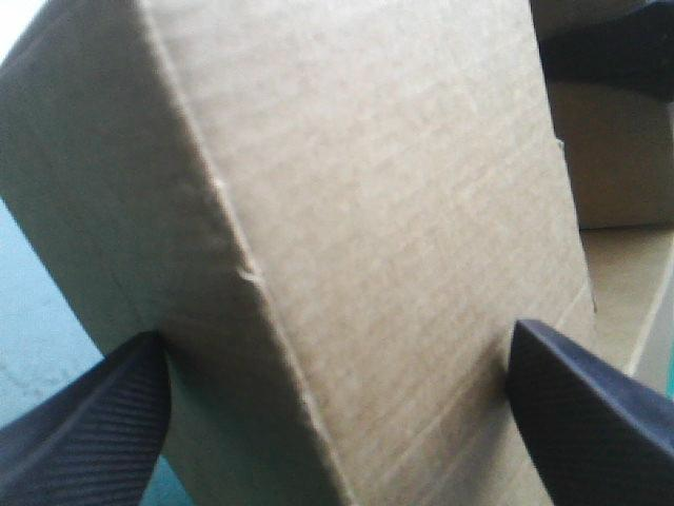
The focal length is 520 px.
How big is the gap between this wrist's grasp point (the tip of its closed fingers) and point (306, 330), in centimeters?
3.7

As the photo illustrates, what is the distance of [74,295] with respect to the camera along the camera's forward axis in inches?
6.09

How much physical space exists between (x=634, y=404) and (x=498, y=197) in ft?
0.208

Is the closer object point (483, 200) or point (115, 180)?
point (115, 180)

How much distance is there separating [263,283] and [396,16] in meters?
0.064

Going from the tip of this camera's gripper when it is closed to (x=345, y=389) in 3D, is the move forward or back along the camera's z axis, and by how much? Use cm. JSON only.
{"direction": "back", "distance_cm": 2.8}

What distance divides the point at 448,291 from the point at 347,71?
0.052 metres

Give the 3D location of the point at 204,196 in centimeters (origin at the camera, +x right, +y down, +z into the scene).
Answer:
(-1.9, -0.5, 7.8)

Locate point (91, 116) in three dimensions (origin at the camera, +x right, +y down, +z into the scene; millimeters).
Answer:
(-42, -19, 92)

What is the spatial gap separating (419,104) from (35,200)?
0.335 ft

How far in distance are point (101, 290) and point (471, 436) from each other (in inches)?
3.81

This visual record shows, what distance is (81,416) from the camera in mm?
83

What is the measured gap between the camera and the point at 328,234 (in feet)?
0.300

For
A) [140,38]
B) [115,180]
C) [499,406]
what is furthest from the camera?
[499,406]

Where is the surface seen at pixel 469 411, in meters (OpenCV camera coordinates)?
(0.031, 0.041, 0.117)

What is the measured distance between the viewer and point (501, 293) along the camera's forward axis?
0.429ft

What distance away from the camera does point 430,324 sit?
0.359 ft

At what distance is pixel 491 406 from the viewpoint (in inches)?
4.87

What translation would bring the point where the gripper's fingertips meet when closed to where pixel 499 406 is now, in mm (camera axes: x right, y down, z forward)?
(39, 12, 7)

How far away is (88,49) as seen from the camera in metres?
0.083

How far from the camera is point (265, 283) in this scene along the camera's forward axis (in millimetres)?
82

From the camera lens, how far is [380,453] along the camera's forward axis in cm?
9.7

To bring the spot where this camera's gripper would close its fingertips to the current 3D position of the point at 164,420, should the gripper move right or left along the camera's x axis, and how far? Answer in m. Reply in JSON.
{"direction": "left", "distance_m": 0.039}

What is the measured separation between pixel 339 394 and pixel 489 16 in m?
0.104

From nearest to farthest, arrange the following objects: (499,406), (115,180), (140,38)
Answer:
(140,38), (115,180), (499,406)

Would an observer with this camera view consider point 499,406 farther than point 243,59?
Yes

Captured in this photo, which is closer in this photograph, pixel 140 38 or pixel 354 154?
pixel 140 38
